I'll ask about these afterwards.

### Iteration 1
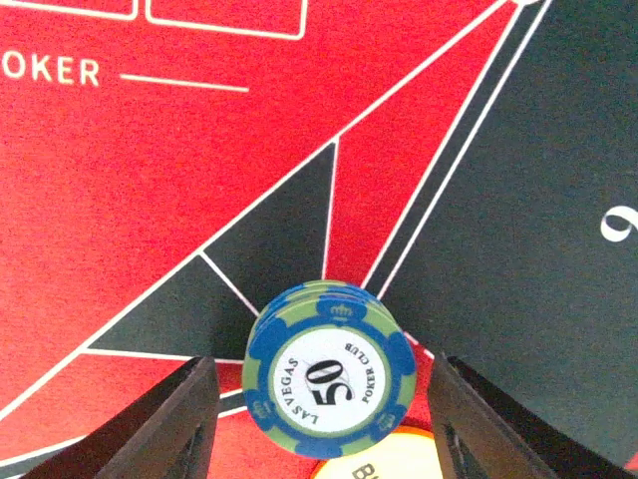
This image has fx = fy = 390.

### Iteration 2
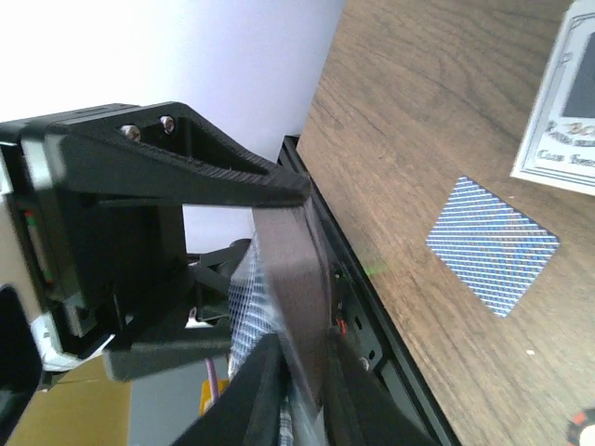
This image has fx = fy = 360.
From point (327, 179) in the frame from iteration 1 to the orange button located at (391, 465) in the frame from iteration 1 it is 0.08 metres.
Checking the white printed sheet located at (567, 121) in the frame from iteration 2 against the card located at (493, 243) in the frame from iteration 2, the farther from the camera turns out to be the card.
